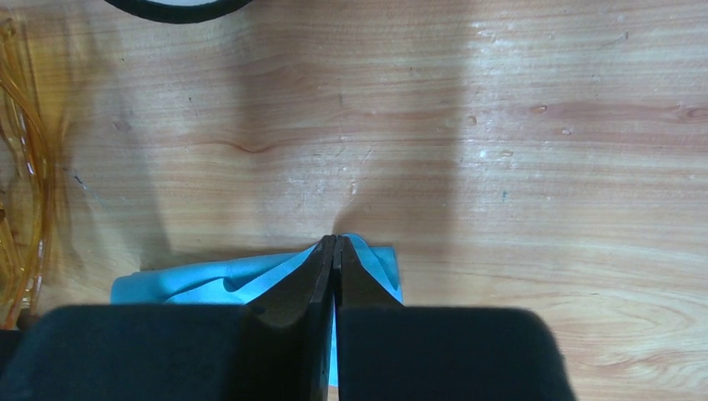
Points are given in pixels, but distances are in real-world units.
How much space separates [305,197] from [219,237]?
0.05 meters

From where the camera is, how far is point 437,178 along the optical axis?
134 mm

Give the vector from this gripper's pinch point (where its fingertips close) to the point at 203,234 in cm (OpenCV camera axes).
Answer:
(-6.3, -0.3, 1.8)

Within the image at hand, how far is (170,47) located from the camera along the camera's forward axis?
0.13 m

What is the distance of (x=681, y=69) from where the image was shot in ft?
0.35

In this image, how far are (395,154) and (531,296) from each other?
81mm

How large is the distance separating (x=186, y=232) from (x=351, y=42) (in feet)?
0.38

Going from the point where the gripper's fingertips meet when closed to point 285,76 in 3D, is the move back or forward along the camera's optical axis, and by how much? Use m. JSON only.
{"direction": "back", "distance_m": 0.019}

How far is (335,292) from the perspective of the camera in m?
0.09

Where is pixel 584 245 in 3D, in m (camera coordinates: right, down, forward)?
(0.088, 0.018, 0.133)

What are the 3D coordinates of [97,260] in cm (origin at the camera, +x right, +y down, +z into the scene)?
(-13.4, 3.3, 18.8)

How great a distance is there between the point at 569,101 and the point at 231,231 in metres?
0.14

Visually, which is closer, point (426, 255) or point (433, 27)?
point (433, 27)

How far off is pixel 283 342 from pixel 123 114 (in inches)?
5.79

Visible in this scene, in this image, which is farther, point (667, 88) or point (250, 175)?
point (250, 175)

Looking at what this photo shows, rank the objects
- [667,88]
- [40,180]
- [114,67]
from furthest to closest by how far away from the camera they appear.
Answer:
1. [40,180]
2. [114,67]
3. [667,88]

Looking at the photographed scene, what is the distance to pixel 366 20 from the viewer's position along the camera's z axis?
0.12 meters

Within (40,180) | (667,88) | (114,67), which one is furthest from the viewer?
(40,180)

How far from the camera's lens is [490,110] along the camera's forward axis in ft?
0.40

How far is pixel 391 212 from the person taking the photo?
14.4 cm

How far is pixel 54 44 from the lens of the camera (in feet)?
0.47

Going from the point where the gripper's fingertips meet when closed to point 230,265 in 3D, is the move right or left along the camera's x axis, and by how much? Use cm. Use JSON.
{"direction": "left", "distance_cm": 5.0}

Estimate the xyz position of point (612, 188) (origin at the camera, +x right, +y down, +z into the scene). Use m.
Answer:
(0.091, -0.003, 0.123)

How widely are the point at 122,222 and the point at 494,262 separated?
0.568ft

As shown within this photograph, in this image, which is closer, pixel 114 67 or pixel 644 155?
pixel 644 155

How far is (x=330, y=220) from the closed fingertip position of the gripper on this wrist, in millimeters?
11

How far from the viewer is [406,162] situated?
0.441 ft
